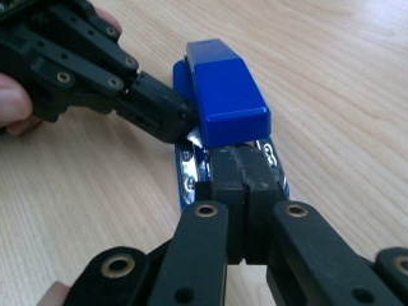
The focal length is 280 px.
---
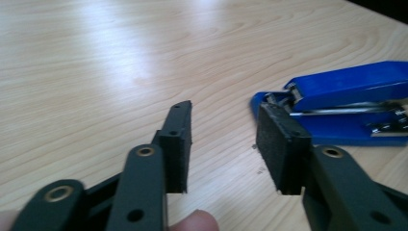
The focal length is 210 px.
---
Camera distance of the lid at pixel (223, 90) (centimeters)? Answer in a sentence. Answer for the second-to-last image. It's roughly 11.8 centimetres from the lens.
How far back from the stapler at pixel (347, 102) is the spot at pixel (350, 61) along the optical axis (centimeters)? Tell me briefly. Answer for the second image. 11.6 centimetres, approximately.
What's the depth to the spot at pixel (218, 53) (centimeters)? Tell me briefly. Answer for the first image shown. Close to 16.4 centimetres.
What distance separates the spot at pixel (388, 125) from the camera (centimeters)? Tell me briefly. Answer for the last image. Estimated at 16.5 centimetres.
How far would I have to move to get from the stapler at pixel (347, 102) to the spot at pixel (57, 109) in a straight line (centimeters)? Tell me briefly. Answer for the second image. Looks like 21.3 centimetres.
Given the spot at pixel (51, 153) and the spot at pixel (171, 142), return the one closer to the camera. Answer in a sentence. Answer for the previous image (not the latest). That would be the spot at pixel (171, 142).
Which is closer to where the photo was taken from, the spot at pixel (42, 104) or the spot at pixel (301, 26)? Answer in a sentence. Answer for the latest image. I'd say the spot at pixel (42, 104).
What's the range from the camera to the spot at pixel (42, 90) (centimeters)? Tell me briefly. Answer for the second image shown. Close to 16.5 centimetres.
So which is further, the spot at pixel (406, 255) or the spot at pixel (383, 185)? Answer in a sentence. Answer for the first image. That's the spot at pixel (383, 185).
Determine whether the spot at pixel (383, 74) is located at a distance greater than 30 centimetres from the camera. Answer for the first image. no
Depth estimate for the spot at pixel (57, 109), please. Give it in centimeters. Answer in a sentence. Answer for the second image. It's about 15.3 centimetres away.
